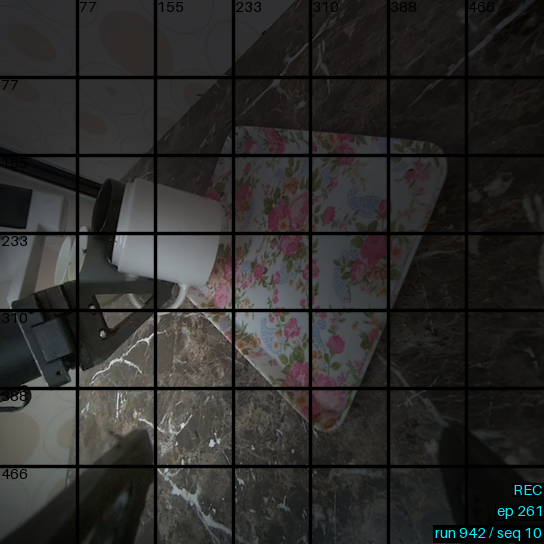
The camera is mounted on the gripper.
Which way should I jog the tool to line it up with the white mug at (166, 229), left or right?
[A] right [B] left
B
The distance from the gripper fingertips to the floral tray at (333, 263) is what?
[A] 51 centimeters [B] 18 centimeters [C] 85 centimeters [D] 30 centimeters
B
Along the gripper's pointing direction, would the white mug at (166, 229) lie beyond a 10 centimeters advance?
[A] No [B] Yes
B
